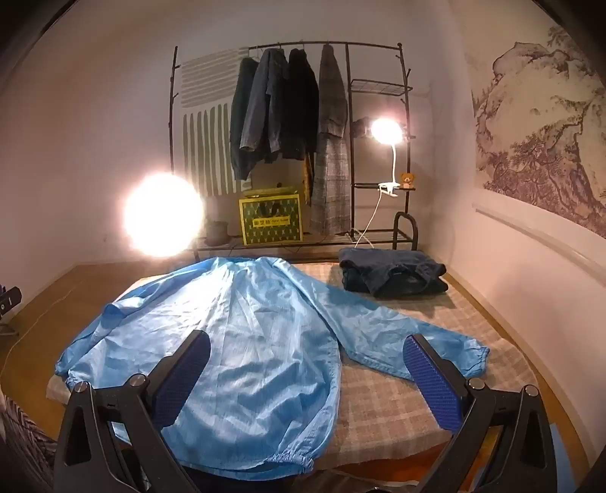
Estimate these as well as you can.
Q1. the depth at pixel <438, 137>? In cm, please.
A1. 141.2

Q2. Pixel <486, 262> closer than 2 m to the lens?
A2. yes

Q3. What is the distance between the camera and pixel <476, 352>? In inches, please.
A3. 13.7

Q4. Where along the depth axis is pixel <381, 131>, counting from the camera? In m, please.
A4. 1.053

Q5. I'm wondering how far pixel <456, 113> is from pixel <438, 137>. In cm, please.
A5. 33.7

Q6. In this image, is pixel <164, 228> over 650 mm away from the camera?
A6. yes

